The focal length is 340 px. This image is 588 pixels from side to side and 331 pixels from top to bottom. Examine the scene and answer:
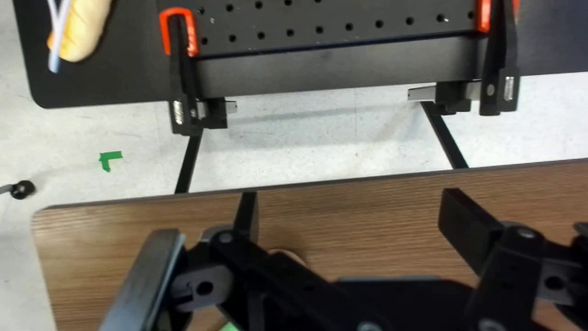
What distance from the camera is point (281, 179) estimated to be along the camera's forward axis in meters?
1.15

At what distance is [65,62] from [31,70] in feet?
0.12

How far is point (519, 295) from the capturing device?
80 millimetres

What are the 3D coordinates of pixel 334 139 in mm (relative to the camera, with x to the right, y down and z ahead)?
(130, -87, 1109)

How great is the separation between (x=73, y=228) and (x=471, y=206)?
40.0cm

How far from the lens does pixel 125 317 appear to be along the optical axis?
80mm

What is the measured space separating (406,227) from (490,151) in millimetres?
926

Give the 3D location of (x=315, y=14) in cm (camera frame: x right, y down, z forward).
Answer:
(1.9, -13.6, 30.3)

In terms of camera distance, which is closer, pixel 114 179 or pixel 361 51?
pixel 361 51

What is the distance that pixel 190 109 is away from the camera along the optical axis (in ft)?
0.97

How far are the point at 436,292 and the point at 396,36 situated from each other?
0.870 ft

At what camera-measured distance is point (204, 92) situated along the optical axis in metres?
0.33

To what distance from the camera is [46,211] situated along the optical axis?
0.37m

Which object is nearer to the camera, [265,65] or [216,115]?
[265,65]

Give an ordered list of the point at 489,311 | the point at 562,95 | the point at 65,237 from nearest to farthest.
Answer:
the point at 489,311 → the point at 65,237 → the point at 562,95

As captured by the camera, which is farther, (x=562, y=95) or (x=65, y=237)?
(x=562, y=95)

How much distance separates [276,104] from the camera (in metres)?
1.09

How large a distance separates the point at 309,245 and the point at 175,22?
251 mm

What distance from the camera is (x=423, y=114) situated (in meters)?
1.08

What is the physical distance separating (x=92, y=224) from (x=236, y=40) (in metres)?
0.25

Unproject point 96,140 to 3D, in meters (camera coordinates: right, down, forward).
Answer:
(-0.694, -0.091, 1.177)

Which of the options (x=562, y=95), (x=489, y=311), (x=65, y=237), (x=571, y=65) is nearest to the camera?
(x=489, y=311)

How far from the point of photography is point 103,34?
1.069ft
